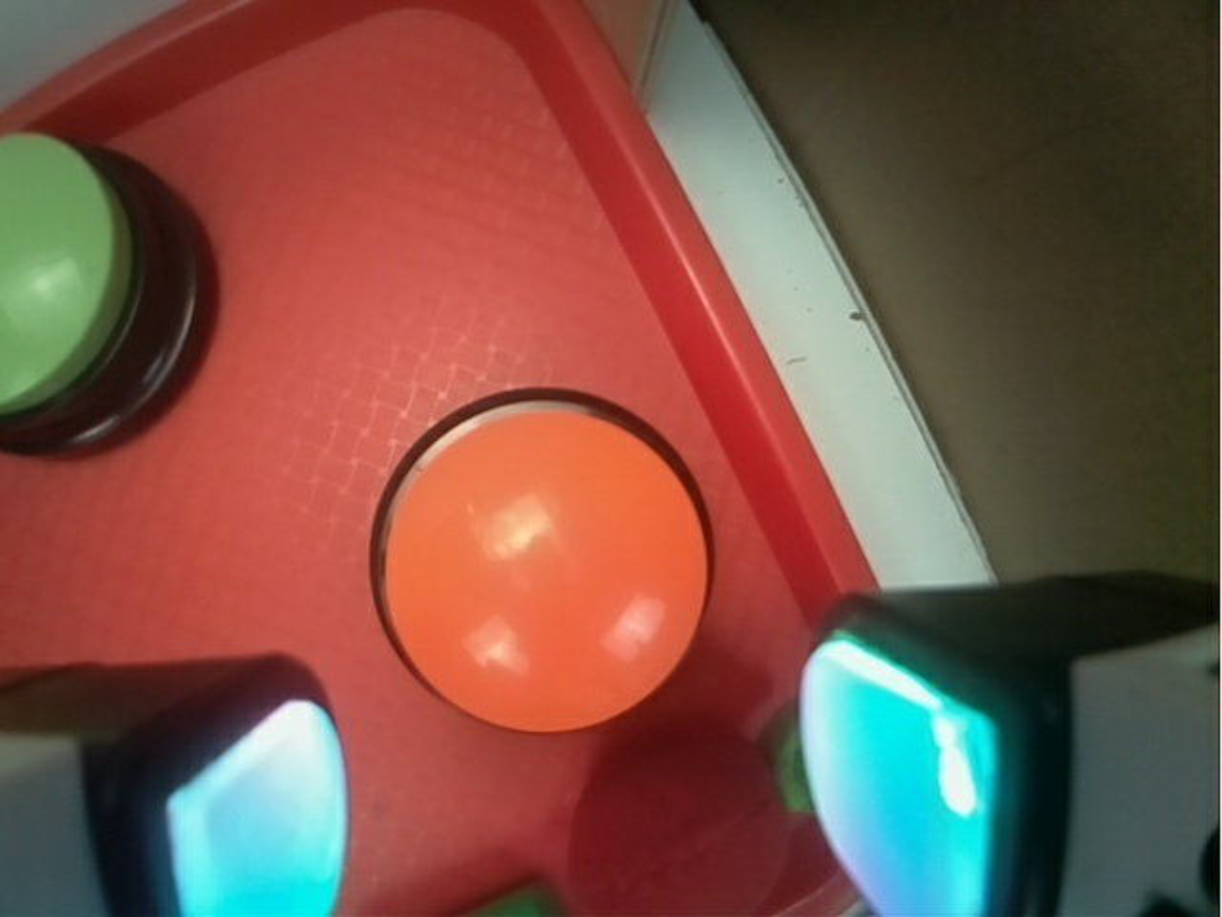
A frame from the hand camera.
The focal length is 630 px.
Width of the orange button greater than 2 inches?

yes

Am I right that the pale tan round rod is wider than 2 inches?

no pale tan round rod in view

